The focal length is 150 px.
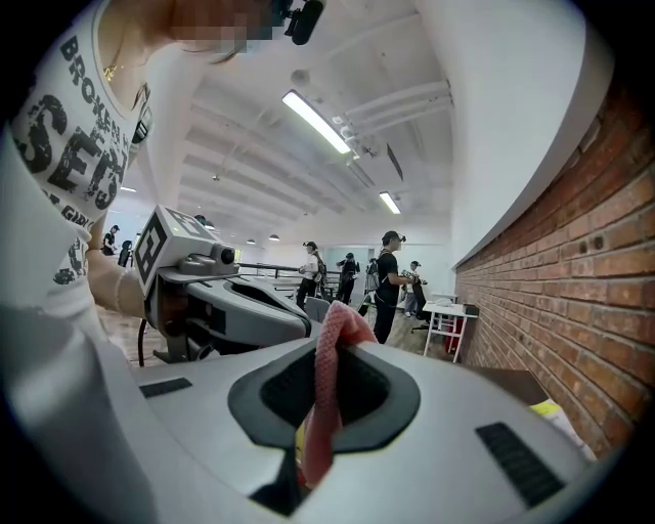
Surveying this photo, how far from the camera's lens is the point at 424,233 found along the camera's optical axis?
4.672 meters

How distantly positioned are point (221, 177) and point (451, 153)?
5381mm

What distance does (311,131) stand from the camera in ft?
7.254

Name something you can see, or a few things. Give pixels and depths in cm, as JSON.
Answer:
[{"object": "cloth", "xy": [328, 389], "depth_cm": 7.4}]

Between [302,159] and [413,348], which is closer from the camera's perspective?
[413,348]

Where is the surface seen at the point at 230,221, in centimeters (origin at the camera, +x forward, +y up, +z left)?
(526.5, 147.1, 381.7)

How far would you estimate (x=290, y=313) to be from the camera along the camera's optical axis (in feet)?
0.358

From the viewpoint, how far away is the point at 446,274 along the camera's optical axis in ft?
13.410

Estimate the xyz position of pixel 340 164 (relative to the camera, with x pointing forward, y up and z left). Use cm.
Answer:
(316.7, 216.8, -24.2)

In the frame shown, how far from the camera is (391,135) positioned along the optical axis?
6.592 ft

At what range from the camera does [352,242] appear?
5689 millimetres

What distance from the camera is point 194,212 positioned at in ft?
15.062

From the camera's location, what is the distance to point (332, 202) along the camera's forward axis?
5.045 meters

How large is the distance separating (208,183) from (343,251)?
5102 millimetres

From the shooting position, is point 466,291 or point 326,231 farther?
point 326,231

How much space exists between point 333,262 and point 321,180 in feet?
10.110

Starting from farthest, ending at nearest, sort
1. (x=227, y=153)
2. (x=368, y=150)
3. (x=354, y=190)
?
(x=354, y=190) → (x=227, y=153) → (x=368, y=150)

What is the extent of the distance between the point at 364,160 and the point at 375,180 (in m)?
0.686
